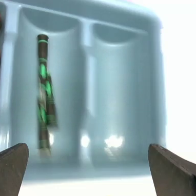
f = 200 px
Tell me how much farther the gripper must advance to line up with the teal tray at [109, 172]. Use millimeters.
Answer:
48 mm
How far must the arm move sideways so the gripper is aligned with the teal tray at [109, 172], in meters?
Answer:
right: 0.026 m
